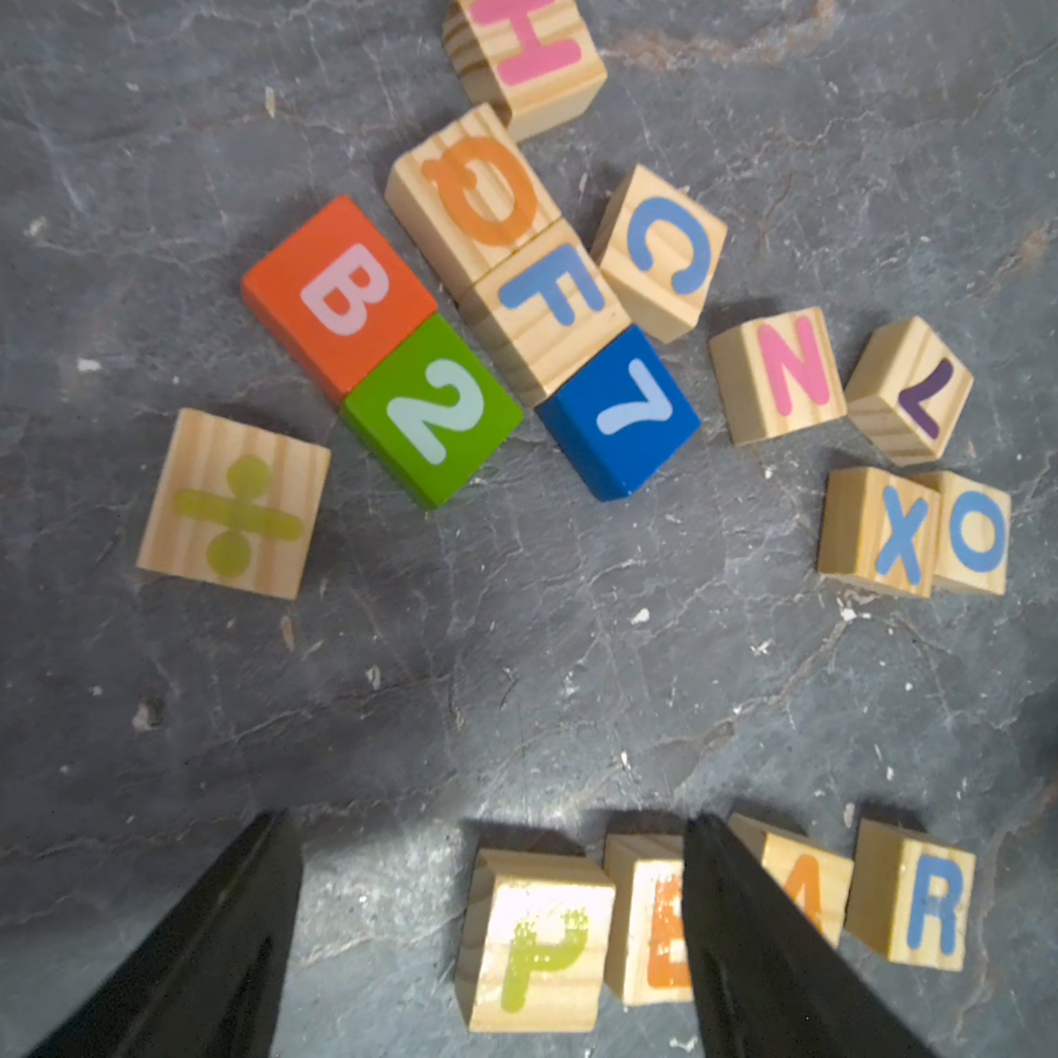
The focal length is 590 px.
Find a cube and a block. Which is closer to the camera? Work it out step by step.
Cube: pixel (909, 387), depth ≈ 17.4 cm
Block: pixel (239, 490), depth ≈ 11.7 cm
Comparison: 11.7 < 17.4
Closer to the camera: block
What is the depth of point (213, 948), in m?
0.068
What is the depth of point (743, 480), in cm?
17.1
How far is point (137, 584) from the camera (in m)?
0.123
